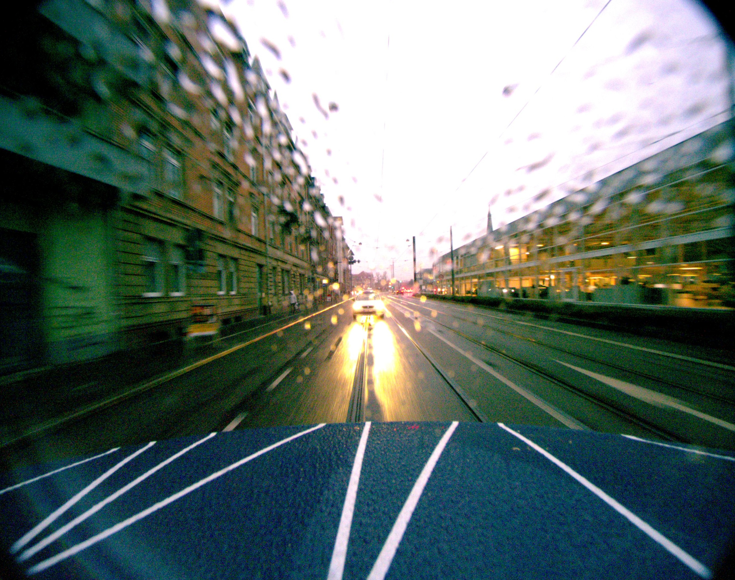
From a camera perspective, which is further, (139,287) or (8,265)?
(139,287)

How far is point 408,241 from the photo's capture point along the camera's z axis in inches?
1544

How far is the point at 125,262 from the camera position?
7.33 metres

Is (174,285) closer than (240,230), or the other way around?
(174,285)

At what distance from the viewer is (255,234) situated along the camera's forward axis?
16.4 m

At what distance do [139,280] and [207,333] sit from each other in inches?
110

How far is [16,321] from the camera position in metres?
5.18

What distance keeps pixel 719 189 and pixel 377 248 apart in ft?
68.3

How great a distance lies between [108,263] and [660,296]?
21.9m

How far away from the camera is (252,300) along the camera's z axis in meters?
15.1

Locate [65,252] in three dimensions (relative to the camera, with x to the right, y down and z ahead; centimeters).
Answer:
(-693, -92, 590)

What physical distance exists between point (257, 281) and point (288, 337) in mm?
7780

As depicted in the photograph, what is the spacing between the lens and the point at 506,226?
79.2 ft

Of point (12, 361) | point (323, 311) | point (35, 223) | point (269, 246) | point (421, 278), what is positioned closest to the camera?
point (12, 361)

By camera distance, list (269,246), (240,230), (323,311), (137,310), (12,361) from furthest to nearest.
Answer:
(323,311), (269,246), (240,230), (137,310), (12,361)

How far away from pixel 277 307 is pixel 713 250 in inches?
1887

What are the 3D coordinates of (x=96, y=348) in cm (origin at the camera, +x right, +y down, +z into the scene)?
(-685, 140, 650)

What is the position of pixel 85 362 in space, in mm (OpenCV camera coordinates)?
(-6846, 1693, 6241)

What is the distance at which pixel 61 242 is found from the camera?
5.82 m

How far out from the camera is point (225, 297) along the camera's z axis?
1227cm

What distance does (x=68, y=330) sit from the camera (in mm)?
5924

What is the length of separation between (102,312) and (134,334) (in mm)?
1045

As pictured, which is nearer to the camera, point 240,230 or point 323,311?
point 240,230
